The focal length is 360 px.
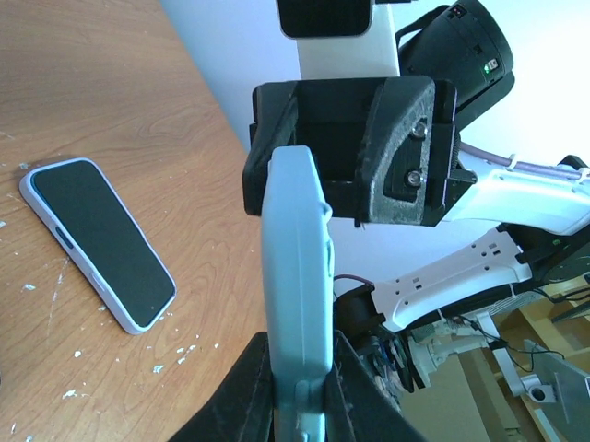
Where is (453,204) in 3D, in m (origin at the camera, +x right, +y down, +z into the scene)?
(0.134, -0.014, 0.299)

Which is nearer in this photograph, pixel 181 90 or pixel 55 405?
pixel 55 405

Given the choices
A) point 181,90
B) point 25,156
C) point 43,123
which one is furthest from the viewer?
point 181,90

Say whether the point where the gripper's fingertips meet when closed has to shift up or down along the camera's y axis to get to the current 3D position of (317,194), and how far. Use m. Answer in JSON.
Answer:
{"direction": "up", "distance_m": 0.040}

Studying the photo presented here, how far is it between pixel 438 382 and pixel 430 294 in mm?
3241

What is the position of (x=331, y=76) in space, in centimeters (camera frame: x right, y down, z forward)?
(1.9, -7.1, 17.5)

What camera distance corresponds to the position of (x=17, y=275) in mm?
234

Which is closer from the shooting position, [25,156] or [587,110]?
[25,156]

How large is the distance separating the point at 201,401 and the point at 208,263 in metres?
0.161

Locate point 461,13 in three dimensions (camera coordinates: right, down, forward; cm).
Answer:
(10.2, -12.6, 21.4)

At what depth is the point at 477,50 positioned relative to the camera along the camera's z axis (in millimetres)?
213

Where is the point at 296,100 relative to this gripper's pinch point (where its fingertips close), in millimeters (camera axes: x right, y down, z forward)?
(1, -88, 64)

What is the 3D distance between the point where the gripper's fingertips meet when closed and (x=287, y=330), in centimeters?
3.4

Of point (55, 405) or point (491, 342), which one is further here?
point (491, 342)

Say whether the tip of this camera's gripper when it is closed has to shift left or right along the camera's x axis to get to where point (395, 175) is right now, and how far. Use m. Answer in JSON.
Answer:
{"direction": "right", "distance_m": 0.044}

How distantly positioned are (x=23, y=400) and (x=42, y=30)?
1.105 ft

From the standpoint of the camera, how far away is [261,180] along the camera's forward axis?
4.49 inches

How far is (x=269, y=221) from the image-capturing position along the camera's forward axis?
64mm

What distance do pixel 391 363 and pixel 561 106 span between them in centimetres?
67.4

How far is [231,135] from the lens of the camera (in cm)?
71.2

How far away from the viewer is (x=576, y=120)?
2.232 feet

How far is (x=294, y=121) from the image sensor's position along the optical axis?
161 mm

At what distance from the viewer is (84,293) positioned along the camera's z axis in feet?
0.896

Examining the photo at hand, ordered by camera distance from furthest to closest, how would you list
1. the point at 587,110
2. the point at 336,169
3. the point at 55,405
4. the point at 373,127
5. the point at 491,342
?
the point at 491,342 > the point at 587,110 > the point at 55,405 > the point at 336,169 > the point at 373,127

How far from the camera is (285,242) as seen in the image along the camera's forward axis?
2.45 inches

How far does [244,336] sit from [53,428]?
0.823 feet

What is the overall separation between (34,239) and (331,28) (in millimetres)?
243
